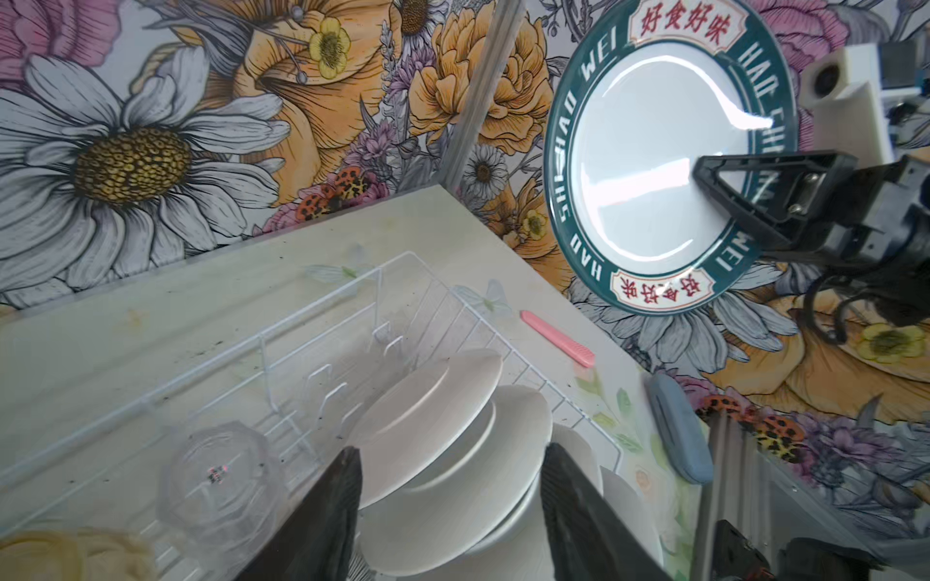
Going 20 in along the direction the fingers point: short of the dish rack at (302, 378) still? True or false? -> False.
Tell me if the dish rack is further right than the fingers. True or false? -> False.
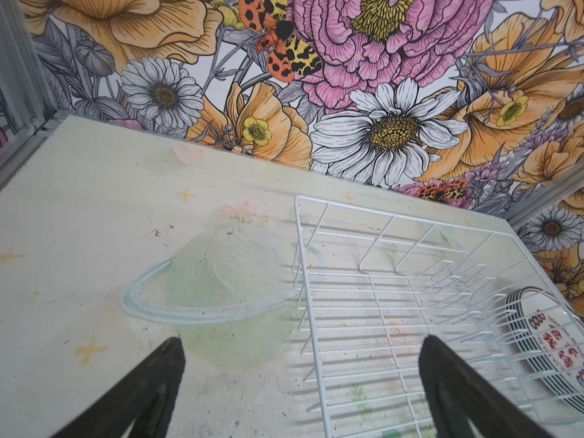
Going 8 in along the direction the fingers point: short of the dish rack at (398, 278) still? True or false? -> True.
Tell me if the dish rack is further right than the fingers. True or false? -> True.
